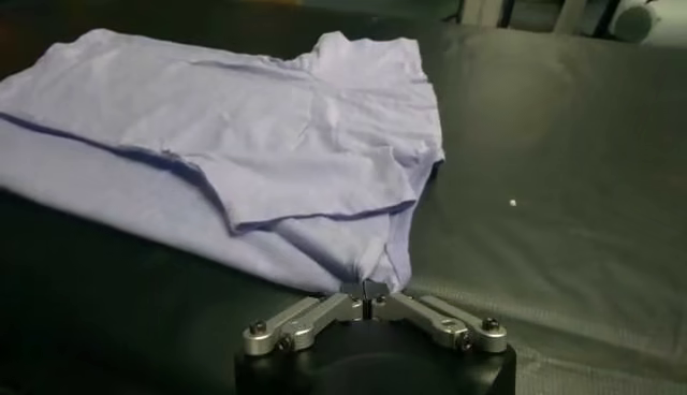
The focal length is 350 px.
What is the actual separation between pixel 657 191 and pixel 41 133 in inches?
23.86

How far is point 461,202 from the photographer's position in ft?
1.015

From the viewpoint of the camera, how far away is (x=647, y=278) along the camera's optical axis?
10.07 inches

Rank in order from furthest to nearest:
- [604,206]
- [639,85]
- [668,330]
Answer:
[639,85] → [604,206] → [668,330]

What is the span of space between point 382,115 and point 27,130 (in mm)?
378

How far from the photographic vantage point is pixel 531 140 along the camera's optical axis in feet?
1.196

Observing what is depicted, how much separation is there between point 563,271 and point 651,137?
0.220 m

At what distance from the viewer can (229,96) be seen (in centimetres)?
37.6

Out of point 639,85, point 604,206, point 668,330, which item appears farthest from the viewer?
point 639,85

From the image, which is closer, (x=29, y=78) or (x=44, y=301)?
(x=44, y=301)

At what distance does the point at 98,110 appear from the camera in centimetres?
39.3

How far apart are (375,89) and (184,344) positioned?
0.306 meters

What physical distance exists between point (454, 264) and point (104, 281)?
10.38 inches

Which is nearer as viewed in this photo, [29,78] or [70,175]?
[70,175]

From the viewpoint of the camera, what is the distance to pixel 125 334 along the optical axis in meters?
0.237

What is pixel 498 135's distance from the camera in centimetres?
37.0

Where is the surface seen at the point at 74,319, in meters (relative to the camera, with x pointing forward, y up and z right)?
(0.245, -0.081, -0.190)

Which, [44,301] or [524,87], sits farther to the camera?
[524,87]

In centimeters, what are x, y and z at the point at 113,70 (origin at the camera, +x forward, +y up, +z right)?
(44.8, 17.0, -29.7)

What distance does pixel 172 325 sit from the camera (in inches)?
9.49

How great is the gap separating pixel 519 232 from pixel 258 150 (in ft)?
0.750

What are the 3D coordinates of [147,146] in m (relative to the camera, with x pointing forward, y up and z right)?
(0.332, 0.054, -0.188)

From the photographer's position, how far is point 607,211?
0.979ft
